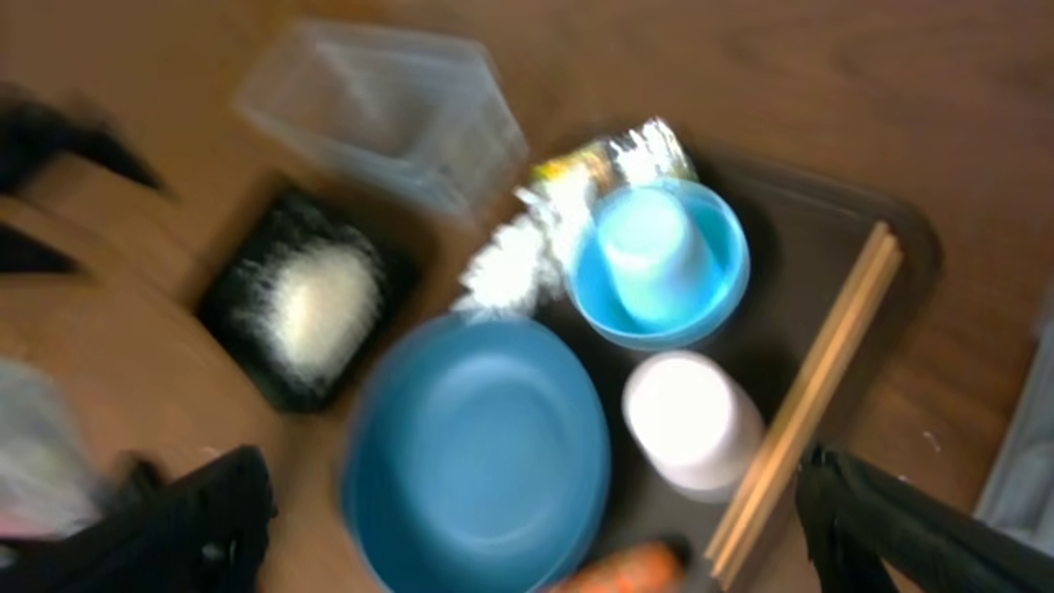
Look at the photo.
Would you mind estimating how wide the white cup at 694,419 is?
approximately 5.9 cm
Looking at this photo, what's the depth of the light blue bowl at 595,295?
approximately 37.3 cm
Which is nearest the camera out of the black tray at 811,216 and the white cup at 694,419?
the white cup
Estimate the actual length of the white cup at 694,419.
approximately 8.6 cm
